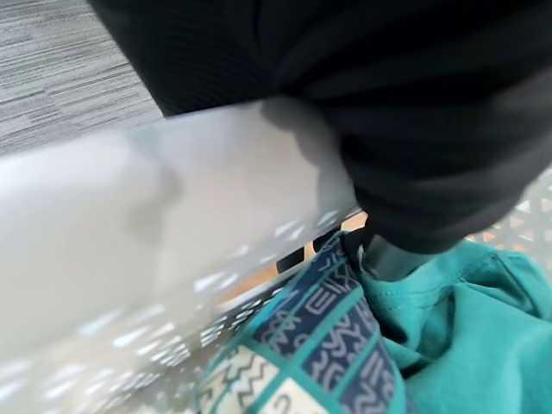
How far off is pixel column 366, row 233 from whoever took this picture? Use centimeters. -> 8.7 centimeters
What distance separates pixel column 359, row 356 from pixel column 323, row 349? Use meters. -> 0.011 meters
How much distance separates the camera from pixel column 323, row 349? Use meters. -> 0.079 meters
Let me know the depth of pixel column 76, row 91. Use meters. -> 0.647 meters
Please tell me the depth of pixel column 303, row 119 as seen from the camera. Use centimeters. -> 6.3 centimeters
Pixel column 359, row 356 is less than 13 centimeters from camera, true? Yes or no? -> Yes
